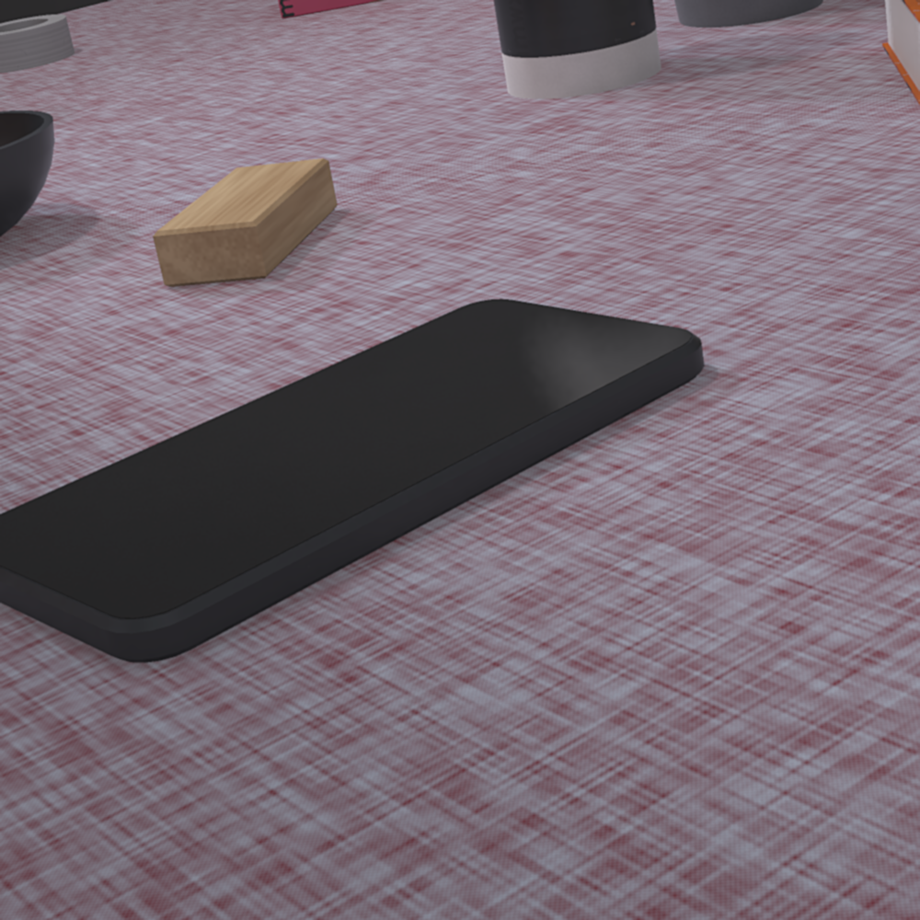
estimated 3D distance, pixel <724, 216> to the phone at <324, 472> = 7.2 inches
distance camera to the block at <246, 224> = 19.5 inches
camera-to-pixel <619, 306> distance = 16.9 inches
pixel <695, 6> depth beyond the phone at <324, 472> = 15.3 inches
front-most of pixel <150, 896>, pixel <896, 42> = pixel <150, 896>
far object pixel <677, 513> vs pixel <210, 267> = pixel <210, 267>
